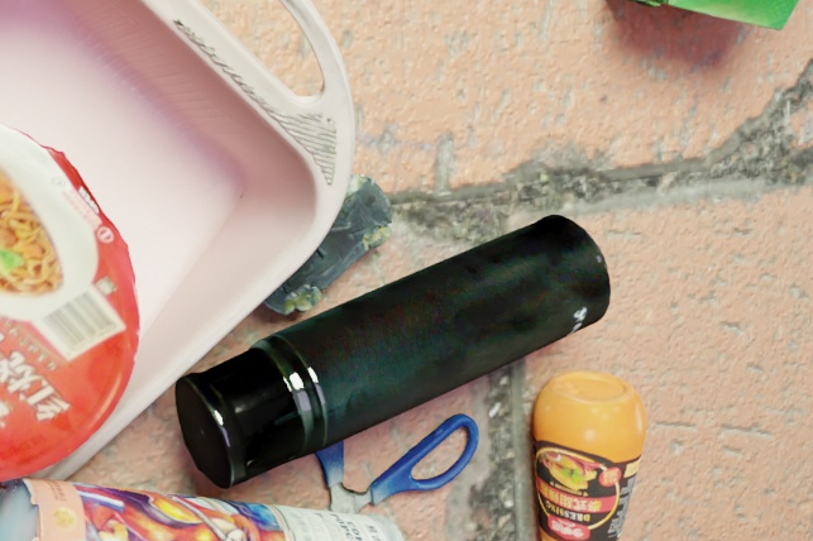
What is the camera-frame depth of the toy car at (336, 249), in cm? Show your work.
Edges: (378, 184), (285, 315)
Real span across the line of sight ≈ 8.8 cm
Span in pixels = √((378 − 285)² + (315 − 184)²) = 161 px
Focal length ≈ 1160 px
Distance from the camera = focal length × real span / span in pixels = 1160 × 8.8 / 161 = 63.4 cm
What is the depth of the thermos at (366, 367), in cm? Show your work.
Edges: (184, 446), (604, 257)
Real span across the line of sight ≈ 24.9 cm
Span in pixels = √((604 − 184)² + (446 − 257)²) = 461 px
Distance from the camera = focal length × real span / span in pixels = 1160 × 24.9 / 461 = 62.7 cm
